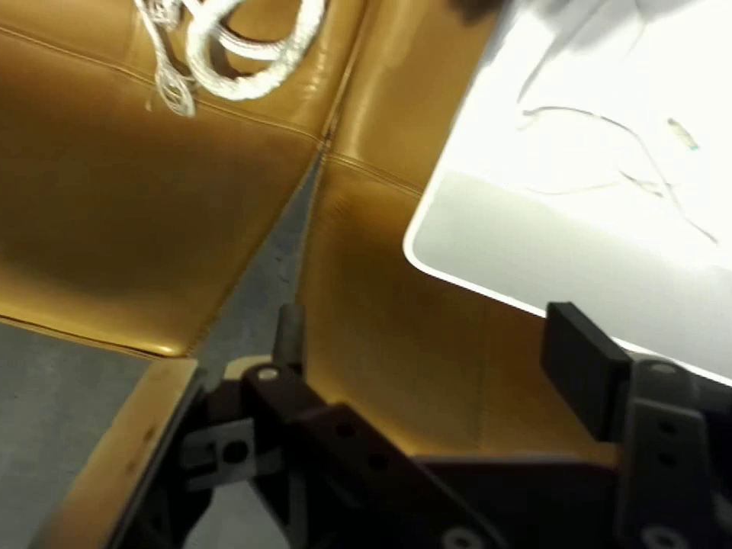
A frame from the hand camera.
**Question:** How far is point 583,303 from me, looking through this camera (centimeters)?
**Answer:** 48.9

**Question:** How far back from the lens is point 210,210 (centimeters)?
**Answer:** 46.8

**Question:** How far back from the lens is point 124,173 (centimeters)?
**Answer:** 47.2

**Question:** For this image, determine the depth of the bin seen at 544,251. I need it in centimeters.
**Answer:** 52.2

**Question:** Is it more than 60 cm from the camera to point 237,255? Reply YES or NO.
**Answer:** NO

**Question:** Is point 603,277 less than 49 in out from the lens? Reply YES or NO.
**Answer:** YES

